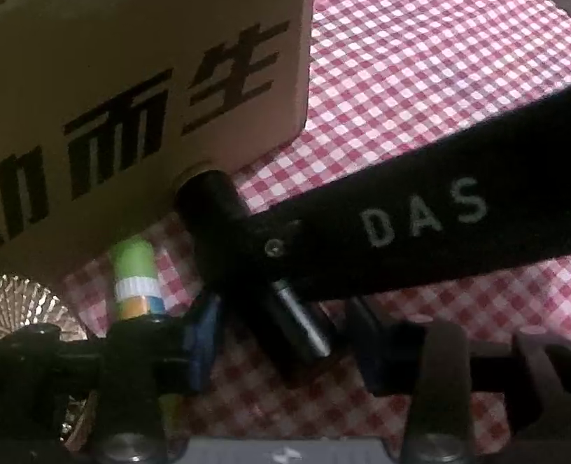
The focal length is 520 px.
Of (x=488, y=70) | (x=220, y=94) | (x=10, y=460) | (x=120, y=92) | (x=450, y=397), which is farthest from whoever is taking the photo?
(x=488, y=70)

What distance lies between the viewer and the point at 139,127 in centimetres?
13.9

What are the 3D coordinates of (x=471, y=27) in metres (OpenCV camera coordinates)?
(0.097, -0.103, 0.241)

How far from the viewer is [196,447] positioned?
0.212 feet

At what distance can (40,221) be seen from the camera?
0.14m

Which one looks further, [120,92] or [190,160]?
[190,160]

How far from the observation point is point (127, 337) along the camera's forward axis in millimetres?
98

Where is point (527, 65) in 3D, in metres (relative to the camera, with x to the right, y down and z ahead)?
(0.121, -0.080, 0.230)

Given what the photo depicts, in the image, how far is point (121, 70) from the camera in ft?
0.39

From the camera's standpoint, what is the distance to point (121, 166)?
148 millimetres

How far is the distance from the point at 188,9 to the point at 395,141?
111mm

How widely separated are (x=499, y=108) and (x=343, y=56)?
76mm

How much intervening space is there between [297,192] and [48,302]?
0.328 ft

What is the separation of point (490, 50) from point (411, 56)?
45 mm

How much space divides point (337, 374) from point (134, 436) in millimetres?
105

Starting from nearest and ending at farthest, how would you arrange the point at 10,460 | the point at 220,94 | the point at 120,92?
1. the point at 10,460
2. the point at 120,92
3. the point at 220,94

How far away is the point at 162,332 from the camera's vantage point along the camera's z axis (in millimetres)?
104

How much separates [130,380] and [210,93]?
93mm

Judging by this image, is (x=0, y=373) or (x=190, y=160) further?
(x=190, y=160)

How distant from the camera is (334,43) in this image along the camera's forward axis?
234 mm

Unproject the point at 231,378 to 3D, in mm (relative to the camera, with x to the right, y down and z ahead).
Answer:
(-17, 46, 160)

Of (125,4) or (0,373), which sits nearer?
(0,373)

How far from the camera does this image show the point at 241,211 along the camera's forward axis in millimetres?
166
